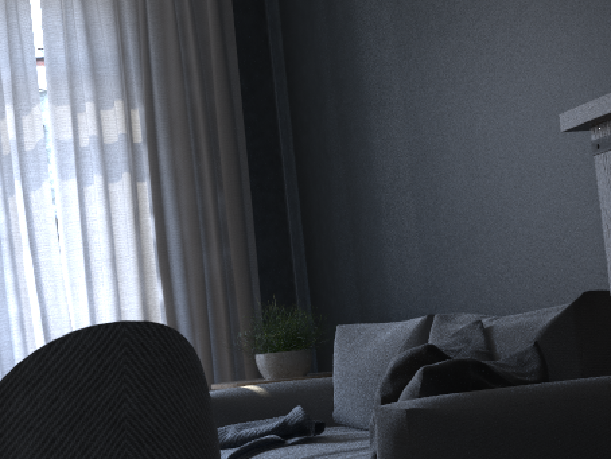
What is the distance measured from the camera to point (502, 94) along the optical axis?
3845mm

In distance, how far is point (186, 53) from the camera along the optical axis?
580cm

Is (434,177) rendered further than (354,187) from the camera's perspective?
No

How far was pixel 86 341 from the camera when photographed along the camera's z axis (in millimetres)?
2036

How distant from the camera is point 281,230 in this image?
6.02m

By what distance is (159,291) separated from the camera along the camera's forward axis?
562cm

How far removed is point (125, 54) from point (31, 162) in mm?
695

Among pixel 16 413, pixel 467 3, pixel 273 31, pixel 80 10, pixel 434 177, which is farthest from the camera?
pixel 273 31

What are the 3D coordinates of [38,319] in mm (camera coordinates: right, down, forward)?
(-1232, 415, 5416)

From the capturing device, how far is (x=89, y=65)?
5.65m

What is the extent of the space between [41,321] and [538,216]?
103 inches

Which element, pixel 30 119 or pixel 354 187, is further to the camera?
pixel 30 119

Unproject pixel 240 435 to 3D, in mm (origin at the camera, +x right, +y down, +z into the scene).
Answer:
(-220, 694, 3993)

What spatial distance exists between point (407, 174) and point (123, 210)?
1.59m

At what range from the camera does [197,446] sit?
2.21 m

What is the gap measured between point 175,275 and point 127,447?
3557mm

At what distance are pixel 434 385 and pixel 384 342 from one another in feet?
4.31

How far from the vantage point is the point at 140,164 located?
562cm

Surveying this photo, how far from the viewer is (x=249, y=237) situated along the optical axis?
5794 mm

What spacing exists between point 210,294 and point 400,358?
281cm

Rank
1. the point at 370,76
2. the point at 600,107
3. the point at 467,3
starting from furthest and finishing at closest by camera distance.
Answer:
the point at 370,76, the point at 467,3, the point at 600,107

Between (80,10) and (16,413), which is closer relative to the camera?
(16,413)

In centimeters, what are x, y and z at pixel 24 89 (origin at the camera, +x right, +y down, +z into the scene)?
(-131, -65, 550)
